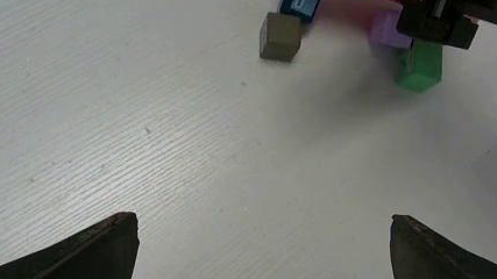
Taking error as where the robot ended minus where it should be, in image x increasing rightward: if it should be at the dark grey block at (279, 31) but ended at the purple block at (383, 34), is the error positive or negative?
positive

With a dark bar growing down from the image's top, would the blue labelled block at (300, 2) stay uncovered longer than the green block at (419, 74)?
no

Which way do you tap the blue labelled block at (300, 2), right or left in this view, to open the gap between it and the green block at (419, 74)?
left

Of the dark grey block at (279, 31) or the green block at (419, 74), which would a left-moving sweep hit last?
the dark grey block

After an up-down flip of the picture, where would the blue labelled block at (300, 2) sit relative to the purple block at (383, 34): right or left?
left

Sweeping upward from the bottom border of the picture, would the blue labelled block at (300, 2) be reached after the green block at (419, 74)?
yes

